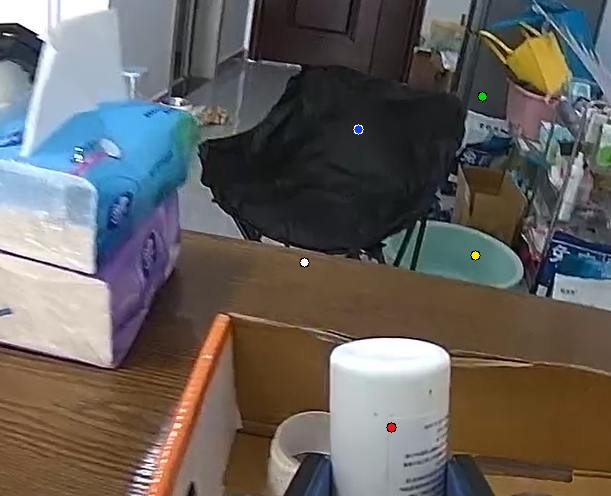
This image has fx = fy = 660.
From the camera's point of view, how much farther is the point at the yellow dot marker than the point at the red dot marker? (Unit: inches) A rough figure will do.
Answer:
by 72 inches
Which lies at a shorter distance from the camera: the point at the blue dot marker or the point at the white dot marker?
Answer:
The point at the white dot marker is closer to the camera.
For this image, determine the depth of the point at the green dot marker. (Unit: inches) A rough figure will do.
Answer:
It's 112 inches away.
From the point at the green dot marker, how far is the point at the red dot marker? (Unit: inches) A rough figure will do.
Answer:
Around 115 inches, point to point.
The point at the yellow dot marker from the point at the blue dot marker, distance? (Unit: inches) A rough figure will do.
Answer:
Around 23 inches.
